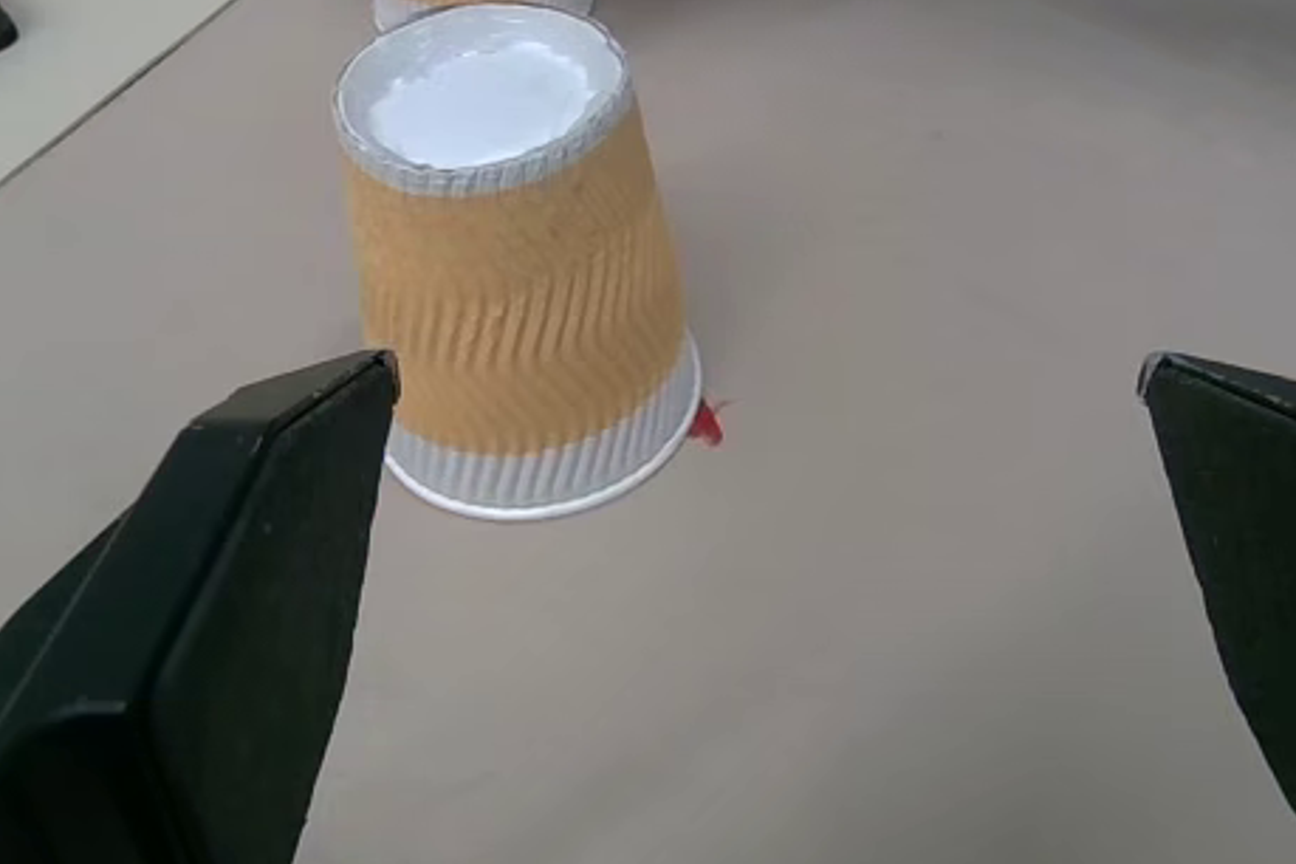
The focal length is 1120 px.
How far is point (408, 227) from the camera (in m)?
0.187
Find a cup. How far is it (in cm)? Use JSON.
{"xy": [520, 275], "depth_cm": 19.0}
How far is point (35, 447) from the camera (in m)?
0.244
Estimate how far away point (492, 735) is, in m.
0.193
